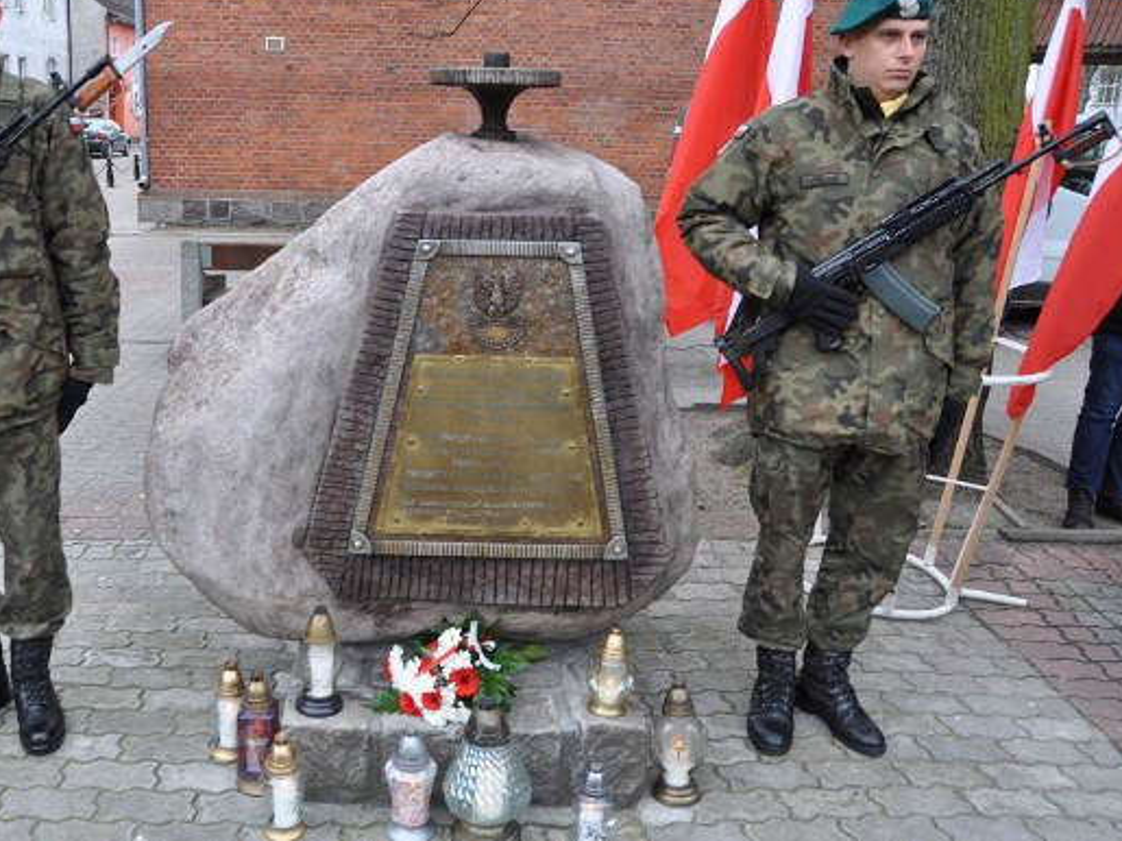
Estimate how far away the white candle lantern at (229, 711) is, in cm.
310.2
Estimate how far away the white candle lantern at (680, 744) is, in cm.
298.0
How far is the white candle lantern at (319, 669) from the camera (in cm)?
294.5
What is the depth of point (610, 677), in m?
2.934
